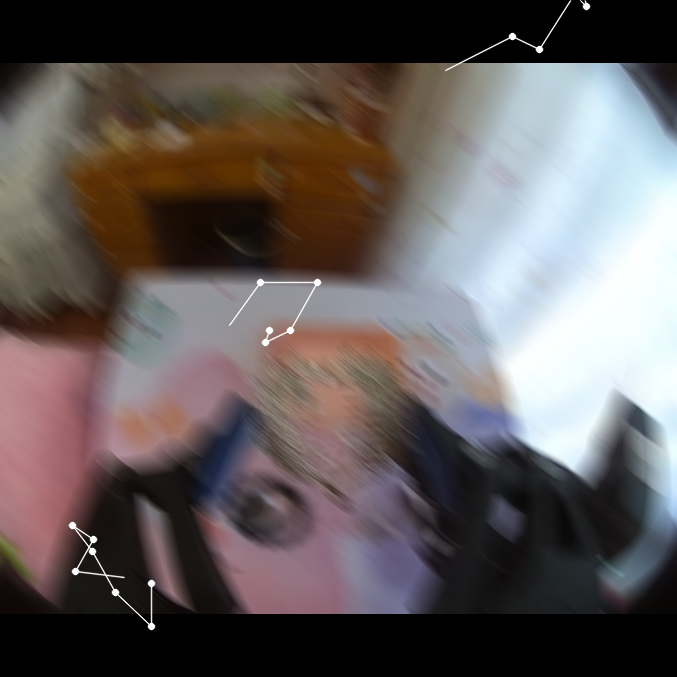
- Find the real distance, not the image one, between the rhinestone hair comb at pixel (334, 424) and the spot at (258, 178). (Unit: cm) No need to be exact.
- approx. 71 centimeters
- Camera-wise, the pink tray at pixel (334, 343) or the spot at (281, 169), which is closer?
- the pink tray at pixel (334, 343)
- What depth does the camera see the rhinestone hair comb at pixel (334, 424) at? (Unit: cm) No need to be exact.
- approx. 32 centimeters
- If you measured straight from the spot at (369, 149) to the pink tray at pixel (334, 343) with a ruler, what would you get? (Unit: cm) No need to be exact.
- approx. 71 centimeters
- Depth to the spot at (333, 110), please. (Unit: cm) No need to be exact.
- approx. 76 centimeters
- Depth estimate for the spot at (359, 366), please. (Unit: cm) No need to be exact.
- approx. 13 centimeters
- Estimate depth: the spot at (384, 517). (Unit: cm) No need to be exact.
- approx. 28 centimeters
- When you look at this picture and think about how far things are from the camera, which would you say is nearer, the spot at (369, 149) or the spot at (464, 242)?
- the spot at (464, 242)
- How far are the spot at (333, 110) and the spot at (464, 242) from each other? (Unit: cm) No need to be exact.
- approx. 83 centimeters
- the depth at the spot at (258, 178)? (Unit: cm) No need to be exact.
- approx. 65 centimeters
